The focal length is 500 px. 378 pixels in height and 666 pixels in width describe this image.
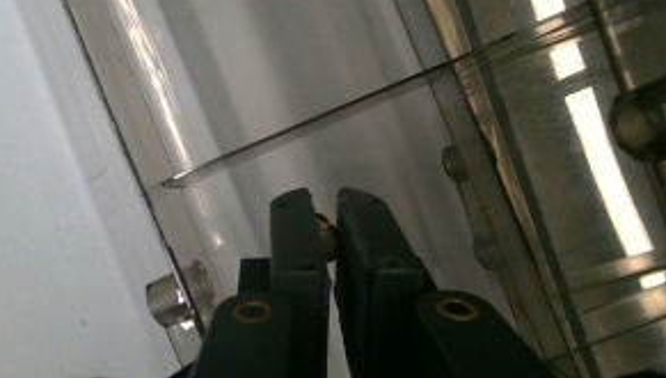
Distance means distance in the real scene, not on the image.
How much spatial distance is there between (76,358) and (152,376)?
2.4 cm

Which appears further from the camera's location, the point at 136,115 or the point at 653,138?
the point at 136,115

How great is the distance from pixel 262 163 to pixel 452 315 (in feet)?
0.302

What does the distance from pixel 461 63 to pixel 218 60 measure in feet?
0.236

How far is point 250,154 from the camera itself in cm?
15.0

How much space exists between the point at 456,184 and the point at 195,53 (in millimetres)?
89

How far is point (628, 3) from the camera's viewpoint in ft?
0.257

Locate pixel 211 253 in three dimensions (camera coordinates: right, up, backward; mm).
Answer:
(-37, -20, -149)

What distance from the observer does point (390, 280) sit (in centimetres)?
7.3

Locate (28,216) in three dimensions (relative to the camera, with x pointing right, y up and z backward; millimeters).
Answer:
(-93, -8, -142)

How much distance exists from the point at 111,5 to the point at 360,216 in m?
0.111

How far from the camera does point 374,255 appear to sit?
76 millimetres

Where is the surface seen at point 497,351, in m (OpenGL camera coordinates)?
(0.020, -0.020, -0.063)

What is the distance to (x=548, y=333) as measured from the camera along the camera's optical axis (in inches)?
6.00

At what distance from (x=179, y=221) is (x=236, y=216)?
1.8 cm

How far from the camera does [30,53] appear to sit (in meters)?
0.143

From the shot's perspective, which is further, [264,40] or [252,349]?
[264,40]

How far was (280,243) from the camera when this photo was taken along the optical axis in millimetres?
79

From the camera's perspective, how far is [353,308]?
8.2 centimetres

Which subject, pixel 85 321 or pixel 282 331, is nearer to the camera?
pixel 282 331

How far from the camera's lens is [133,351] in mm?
146
